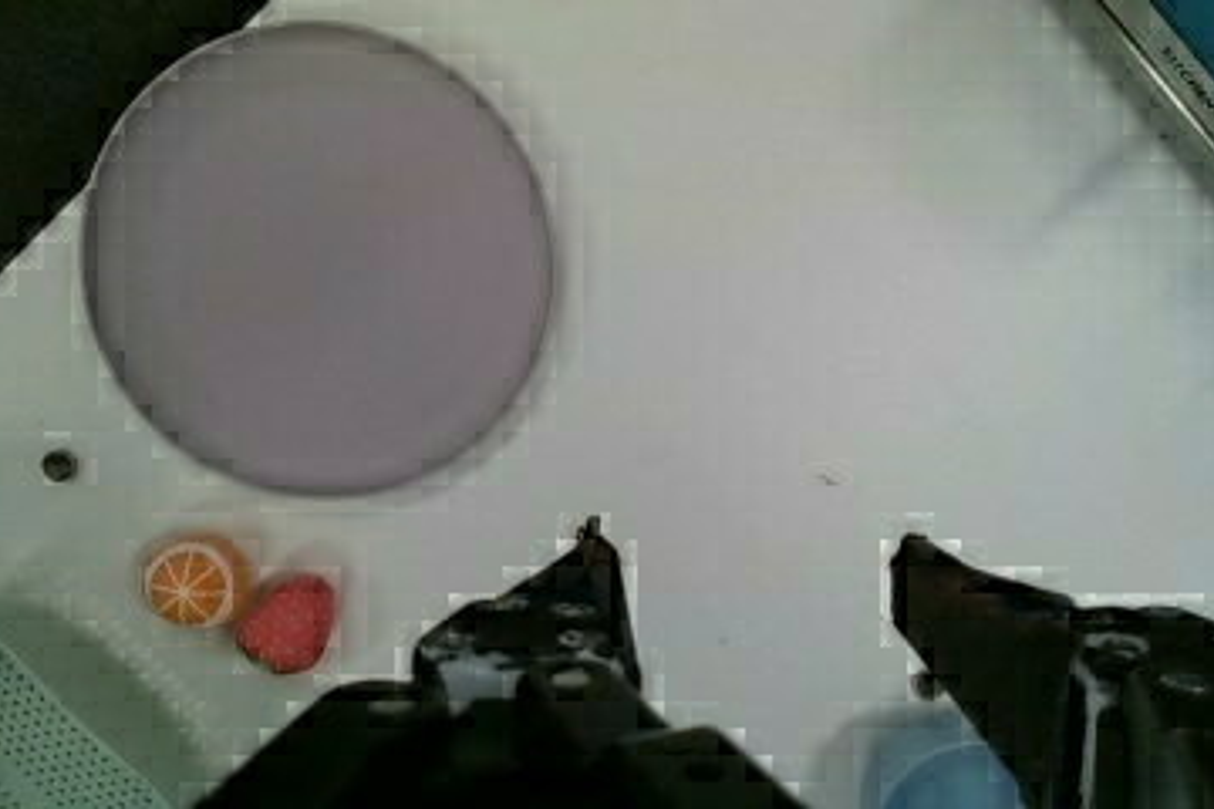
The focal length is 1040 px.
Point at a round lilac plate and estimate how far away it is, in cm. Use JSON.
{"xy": [318, 254], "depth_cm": 50.4}
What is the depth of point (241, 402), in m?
0.498
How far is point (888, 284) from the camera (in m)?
0.534
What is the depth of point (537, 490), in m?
0.525
